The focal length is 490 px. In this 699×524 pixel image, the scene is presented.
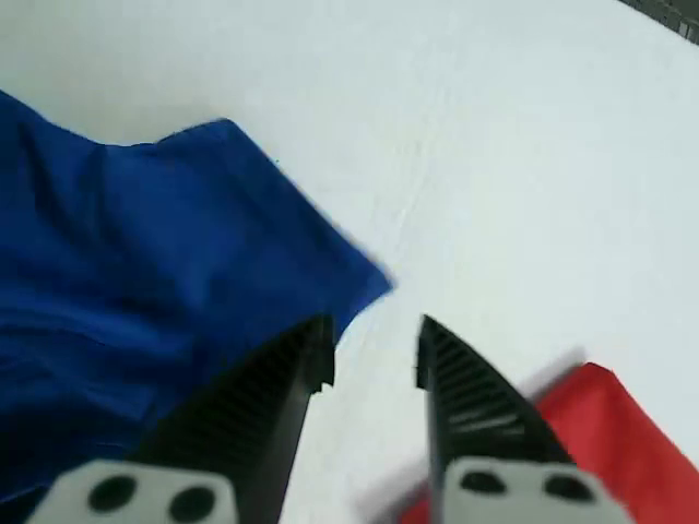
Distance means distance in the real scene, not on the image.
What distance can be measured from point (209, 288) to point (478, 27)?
189 millimetres

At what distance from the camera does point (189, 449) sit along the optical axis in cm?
8.7

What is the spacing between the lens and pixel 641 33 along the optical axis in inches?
11.07

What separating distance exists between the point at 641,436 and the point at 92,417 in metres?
0.248

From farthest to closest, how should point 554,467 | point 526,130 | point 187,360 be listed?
1. point 526,130
2. point 187,360
3. point 554,467

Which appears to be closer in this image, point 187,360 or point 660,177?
point 187,360

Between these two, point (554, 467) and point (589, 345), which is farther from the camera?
point (589, 345)

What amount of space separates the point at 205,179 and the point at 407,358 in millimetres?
127

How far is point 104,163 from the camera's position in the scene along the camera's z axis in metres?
0.209

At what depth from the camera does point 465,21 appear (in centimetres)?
25.5

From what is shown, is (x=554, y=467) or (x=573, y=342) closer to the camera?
(x=554, y=467)

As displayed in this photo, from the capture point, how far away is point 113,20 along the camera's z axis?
0.215 metres

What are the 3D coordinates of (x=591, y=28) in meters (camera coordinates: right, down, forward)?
(0.128, -0.129, 0.273)

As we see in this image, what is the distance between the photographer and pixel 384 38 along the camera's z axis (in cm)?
24.4

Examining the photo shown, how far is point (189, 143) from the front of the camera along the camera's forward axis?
220 mm

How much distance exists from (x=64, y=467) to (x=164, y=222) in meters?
0.107

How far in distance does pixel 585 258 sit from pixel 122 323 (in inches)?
9.09

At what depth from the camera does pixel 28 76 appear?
0.206m

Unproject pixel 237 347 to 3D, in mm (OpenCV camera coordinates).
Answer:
(-54, 38, 221)

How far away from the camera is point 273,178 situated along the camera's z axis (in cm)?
22.8

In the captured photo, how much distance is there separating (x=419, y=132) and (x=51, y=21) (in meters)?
0.170

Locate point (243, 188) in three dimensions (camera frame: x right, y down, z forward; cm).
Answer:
(-5.3, -3.4, 22.5)

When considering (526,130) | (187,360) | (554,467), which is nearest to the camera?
(554,467)
